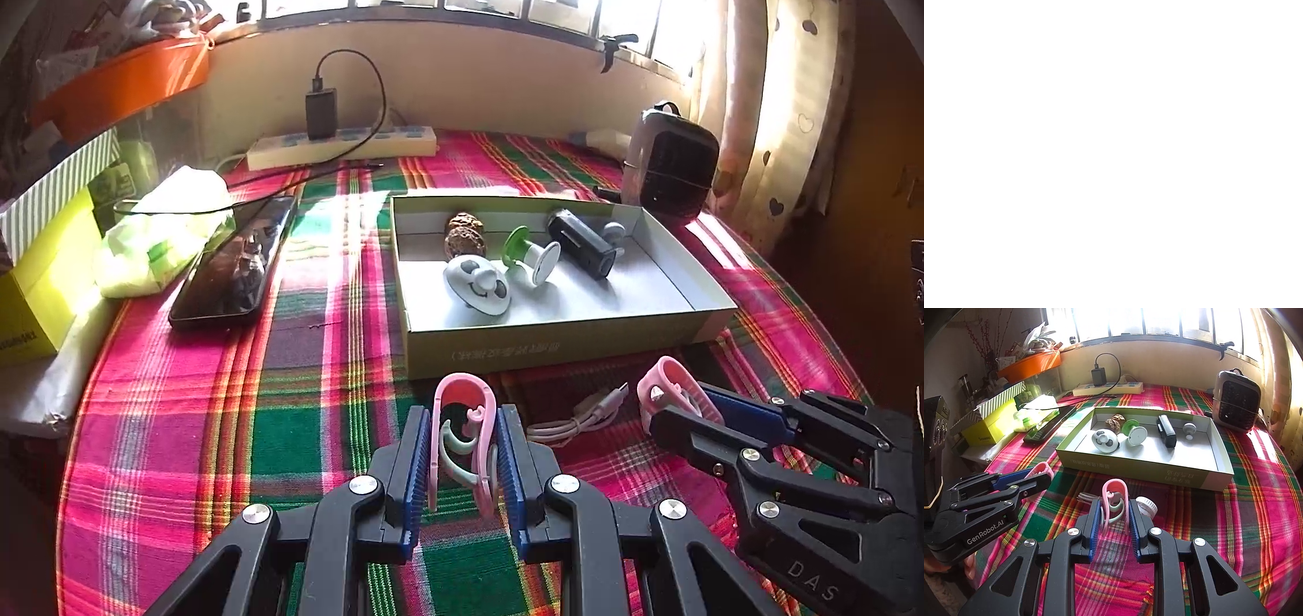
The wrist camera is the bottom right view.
closer one? the small grey knob seen at column 1188, row 430 / point column 1014, row 548
Answer in a sentence. The nearer to the camera, of the small grey knob seen at column 1188, row 430 and point column 1014, row 548, is point column 1014, row 548.
Tell me the distance from the viewpoint to the green-and-white spool seen at column 1134, row 432. Answer in a sentence. The distance from the camera to the green-and-white spool seen at column 1134, row 432 is 22.0 centimeters.
Point column 1082, row 355 is how far from the camera? Answer in a sentence. The estimated depth of point column 1082, row 355 from the camera is 47.5 centimeters.
depth from camera for point column 1021, row 526
Answer in a sentence. The z-distance from the camera to point column 1021, row 526 is 15.8 centimeters.
Looking at this photo, what's the depth of point column 1017, row 432? Answer in a sentence. From where the picture was taken, point column 1017, row 432 is about 36.1 centimeters away.
What is the distance between the camera and point column 1214, row 546? Answer in a sentence. The range from the camera to point column 1214, row 546 is 11.2 centimeters.
What distance is point column 1024, row 510 from the camera at? Answer in a sentence. The camera is separated from point column 1024, row 510 by 17.5 centimeters.
